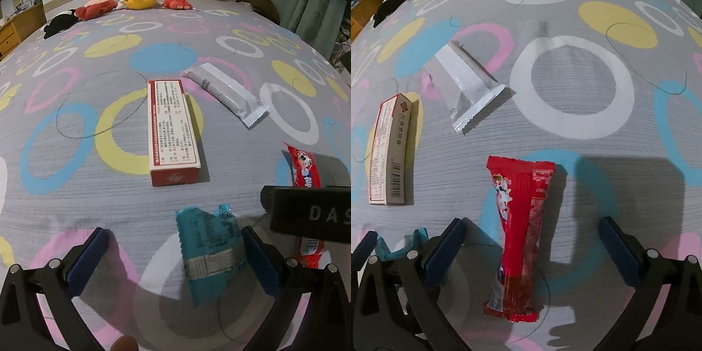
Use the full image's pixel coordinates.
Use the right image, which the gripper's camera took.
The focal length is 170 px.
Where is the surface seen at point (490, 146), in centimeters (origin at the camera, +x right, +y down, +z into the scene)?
(-2.4, -2.0, 11.2)

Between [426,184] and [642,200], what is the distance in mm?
164

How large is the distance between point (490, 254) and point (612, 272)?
0.089 meters

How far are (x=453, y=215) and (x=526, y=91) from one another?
10.6 centimetres

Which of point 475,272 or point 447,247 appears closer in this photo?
point 447,247

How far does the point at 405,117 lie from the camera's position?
116mm

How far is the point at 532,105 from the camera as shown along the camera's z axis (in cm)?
11.2

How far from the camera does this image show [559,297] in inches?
3.78

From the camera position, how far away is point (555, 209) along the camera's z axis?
0.338ft

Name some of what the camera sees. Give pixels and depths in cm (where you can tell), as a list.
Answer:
- carton (389, 154)
- red snack wrapper (520, 222): 7.9 cm

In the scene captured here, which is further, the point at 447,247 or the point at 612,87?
the point at 612,87

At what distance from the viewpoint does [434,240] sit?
0.256 ft

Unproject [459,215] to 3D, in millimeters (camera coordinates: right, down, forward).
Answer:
(-48, 28, 109)

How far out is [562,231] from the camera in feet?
0.331

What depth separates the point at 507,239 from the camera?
7.8 cm

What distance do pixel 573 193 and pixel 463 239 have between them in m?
0.081

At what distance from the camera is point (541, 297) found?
0.319 feet
